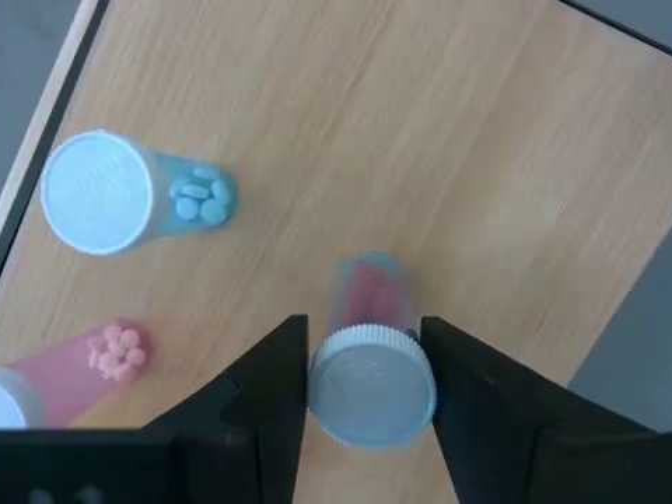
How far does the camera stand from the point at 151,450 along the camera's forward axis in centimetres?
3.5

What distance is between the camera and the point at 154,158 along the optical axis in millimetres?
97

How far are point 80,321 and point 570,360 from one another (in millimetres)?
173

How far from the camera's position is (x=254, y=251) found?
15.6 centimetres

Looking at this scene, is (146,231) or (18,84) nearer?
(146,231)

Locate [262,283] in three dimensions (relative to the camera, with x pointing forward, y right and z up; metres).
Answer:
(0.157, -0.026, -0.011)

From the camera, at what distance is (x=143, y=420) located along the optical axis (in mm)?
167

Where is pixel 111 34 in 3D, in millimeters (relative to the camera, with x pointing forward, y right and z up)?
(152, -77, 74)

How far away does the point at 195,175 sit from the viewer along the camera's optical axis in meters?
0.146

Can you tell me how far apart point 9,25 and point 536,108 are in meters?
1.150

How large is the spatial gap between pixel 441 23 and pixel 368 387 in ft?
0.374

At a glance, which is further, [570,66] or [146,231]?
[570,66]

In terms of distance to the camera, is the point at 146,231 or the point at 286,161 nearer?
the point at 146,231

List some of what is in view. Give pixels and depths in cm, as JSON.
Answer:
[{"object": "shelf board", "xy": [475, 156], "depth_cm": 14.5}, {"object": "pink white-capped bottle", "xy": [370, 297], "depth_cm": 12.1}]

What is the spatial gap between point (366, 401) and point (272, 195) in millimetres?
85

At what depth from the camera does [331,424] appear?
0.090 meters

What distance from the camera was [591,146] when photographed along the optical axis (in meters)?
0.141

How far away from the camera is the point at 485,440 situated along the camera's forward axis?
72 millimetres
